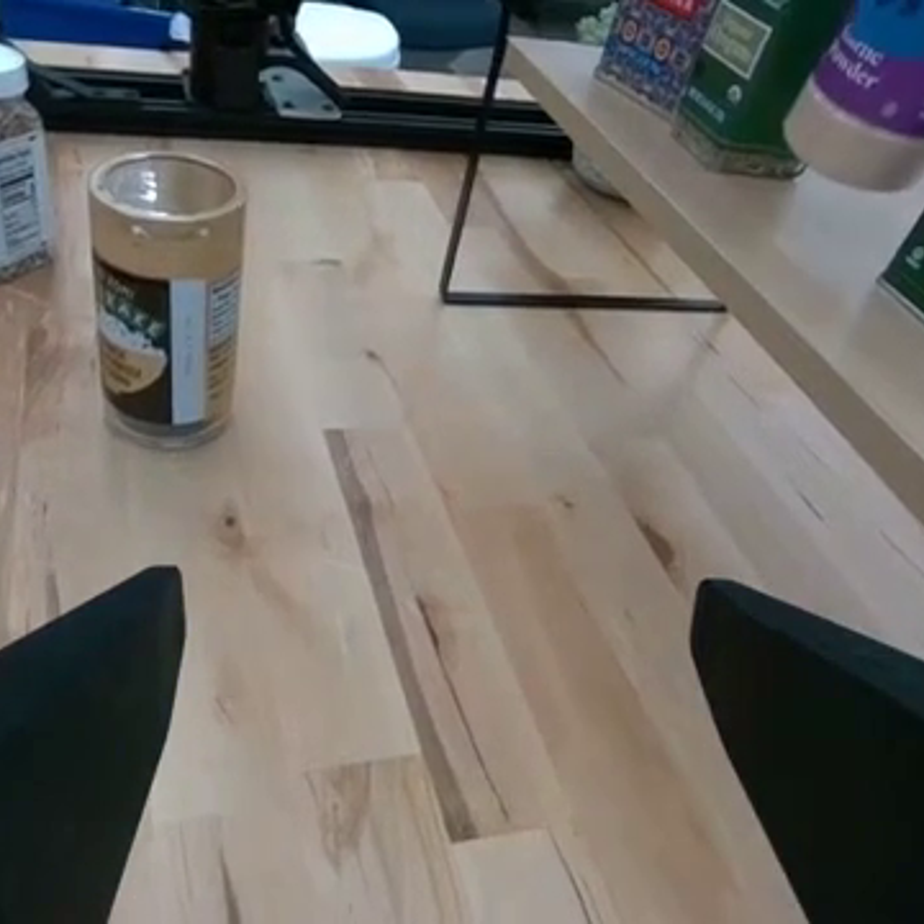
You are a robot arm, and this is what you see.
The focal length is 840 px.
- Which horizontal direction does the tan-lidded jar seen at (x=165, y=196) take toward the purple label seen at (x=917, y=55) in this image, right or left?
- right
- Which vertical direction in the frame moves the gripper away from the tan-lidded jar seen at (x=165, y=196)?
- down
